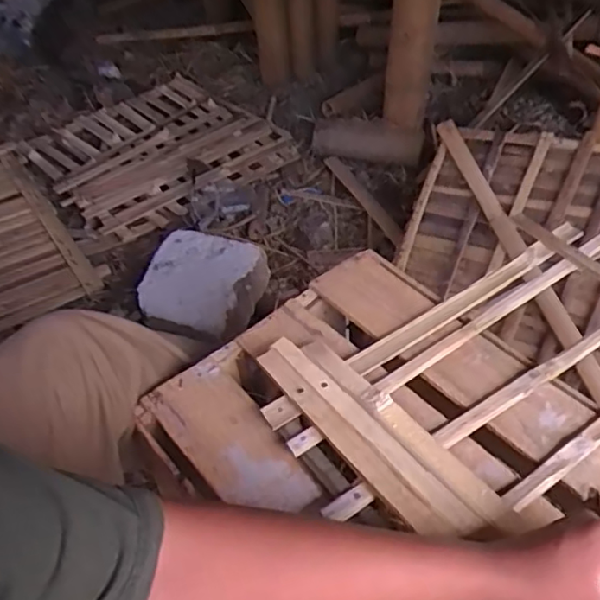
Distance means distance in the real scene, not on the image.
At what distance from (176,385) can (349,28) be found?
1.389 m

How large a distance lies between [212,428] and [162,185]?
0.813m

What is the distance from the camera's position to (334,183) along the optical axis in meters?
1.377

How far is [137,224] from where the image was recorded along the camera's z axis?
1.242m

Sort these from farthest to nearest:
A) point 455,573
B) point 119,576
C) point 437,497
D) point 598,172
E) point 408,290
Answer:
point 598,172 → point 408,290 → point 437,497 → point 455,573 → point 119,576

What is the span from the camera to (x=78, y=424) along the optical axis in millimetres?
573

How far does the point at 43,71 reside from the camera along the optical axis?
1.597m

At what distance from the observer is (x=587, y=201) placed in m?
0.957

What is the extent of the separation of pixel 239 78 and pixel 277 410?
4.147 feet

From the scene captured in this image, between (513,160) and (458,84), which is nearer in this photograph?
(513,160)

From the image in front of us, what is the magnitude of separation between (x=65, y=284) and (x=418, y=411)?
711 mm

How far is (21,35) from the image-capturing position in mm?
1644

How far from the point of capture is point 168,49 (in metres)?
1.697

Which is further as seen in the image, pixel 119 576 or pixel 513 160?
pixel 513 160

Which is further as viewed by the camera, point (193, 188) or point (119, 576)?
point (193, 188)

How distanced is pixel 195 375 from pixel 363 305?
0.217 m

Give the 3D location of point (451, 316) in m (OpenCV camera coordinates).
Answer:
(0.175, 0.019, 0.691)

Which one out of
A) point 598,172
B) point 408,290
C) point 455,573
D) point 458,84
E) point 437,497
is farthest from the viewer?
point 458,84

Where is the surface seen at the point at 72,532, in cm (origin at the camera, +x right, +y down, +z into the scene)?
(-12.0, 12.2, 31.7)

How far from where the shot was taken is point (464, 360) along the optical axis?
0.657 meters

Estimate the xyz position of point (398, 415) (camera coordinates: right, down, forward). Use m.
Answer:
(0.096, 0.113, 0.590)

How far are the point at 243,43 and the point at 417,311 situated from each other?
138.8 cm

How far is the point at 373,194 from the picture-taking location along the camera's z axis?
4.451 ft
